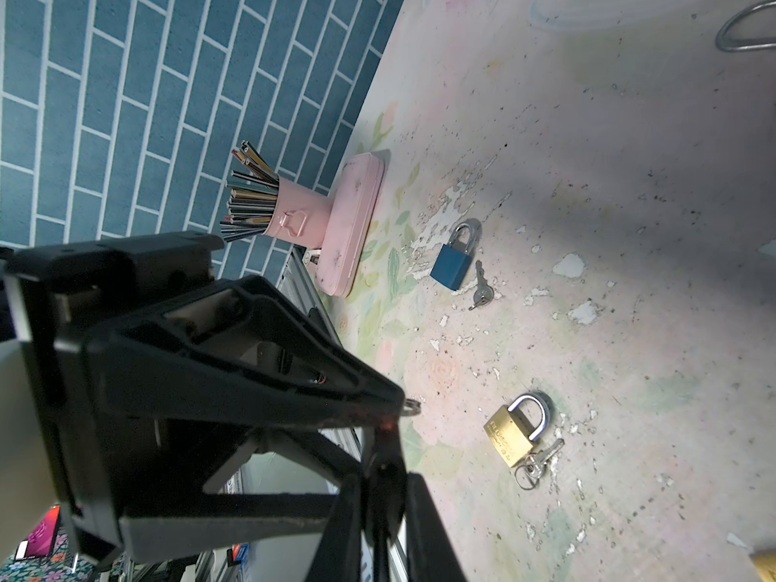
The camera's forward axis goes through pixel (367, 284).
Relative to the camera, where is the thin metal key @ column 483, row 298? Axes are x right, y up, z backward; units are centimetres.
(9.5, 0.6, -29.9)
